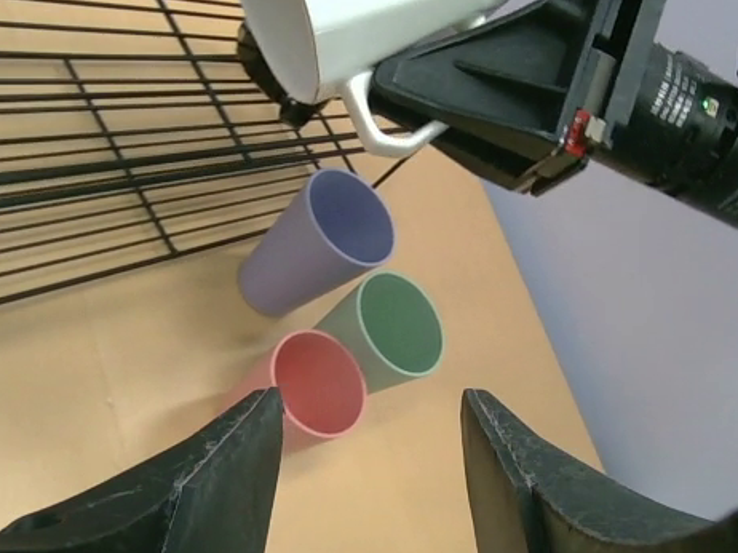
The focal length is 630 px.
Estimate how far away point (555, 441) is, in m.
0.77
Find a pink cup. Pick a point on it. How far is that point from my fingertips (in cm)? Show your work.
Where the fingertips would meet: pixel (371, 399), depth ≈ 14.9 cm
Pink cup: pixel (315, 374), depth ≈ 46.7 cm
Ahead = object depth - fingertip depth = 46.7 - 14.9 = 31.8 cm
Right of the fingertips ≈ -5.4 cm
Down from the fingertips ≈ 1.6 cm
Straight-line distance = √(ahead² + right² + down²) = √(31.8² + (-5.4)² + 1.6²) = 32.3 cm
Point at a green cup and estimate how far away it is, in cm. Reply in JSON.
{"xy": [385, 322], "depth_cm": 52.1}
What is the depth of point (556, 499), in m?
0.08
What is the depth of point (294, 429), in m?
0.41
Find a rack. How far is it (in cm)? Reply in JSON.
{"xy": [80, 135], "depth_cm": 48.7}
